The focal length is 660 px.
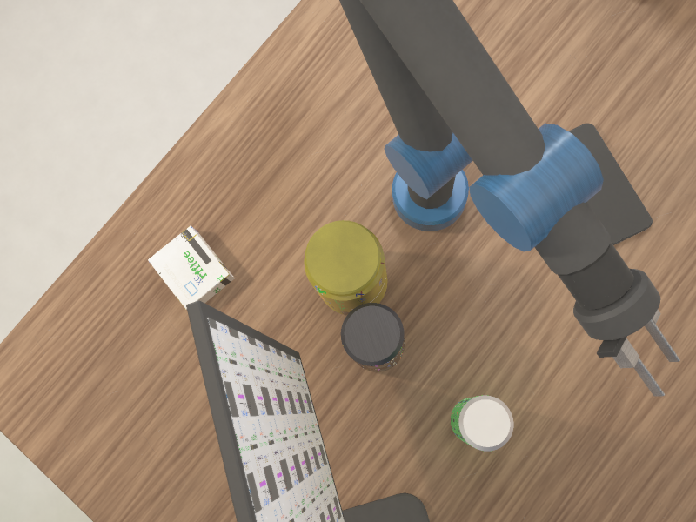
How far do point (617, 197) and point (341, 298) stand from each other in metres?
0.374

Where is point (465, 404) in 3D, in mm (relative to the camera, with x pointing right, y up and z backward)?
(115, -142, -652)

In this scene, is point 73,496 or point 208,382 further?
point 73,496

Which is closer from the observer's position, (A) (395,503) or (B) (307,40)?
(A) (395,503)

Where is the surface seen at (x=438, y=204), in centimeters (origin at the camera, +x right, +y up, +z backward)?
(10.8, 6.7, -78.6)

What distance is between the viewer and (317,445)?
2.104 ft

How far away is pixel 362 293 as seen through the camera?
27.21 inches

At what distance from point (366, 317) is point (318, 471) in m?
0.165

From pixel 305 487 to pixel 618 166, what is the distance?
21.97 inches

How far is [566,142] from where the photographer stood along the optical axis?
0.505 m

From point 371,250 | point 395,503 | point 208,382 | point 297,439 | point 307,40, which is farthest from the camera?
point 307,40

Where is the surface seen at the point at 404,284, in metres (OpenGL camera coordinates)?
(0.070, -0.028, -0.815)

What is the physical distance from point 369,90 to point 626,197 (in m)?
0.352

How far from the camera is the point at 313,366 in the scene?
80.3cm

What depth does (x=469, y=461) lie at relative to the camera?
2.504 ft

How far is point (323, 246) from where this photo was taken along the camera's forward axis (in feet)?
2.254

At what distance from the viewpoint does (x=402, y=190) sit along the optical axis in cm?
80.5

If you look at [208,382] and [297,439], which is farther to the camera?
[297,439]

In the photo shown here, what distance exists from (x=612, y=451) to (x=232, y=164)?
1.904ft

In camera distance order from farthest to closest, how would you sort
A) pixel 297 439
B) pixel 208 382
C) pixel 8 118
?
pixel 8 118, pixel 297 439, pixel 208 382

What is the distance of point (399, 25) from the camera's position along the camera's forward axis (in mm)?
476

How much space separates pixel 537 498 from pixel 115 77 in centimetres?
154.7

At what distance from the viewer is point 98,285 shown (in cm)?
84.9
